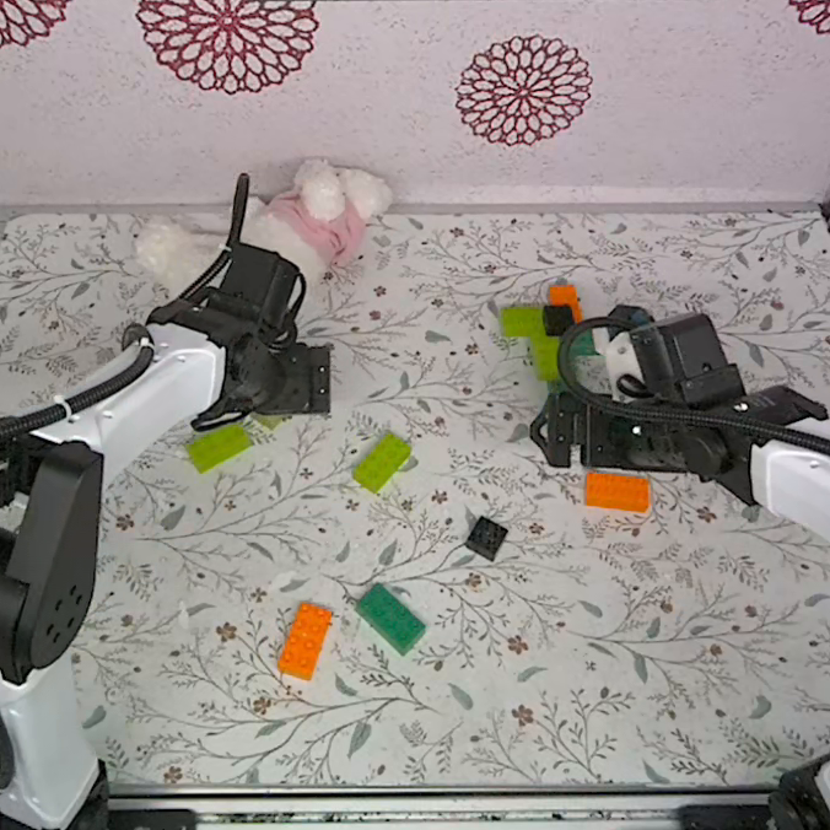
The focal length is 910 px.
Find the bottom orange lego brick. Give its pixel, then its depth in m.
(300, 650), 0.856 m
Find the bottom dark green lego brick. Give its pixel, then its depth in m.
(388, 615), 0.877 m
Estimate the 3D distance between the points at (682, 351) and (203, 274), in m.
0.393
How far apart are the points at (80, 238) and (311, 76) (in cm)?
37.6
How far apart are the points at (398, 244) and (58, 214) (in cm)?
46.3
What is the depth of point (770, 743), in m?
0.819
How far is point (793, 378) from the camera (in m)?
1.067
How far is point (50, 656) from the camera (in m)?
0.513
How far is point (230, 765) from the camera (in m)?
0.805
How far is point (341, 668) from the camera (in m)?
0.857
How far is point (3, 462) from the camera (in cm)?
53.8
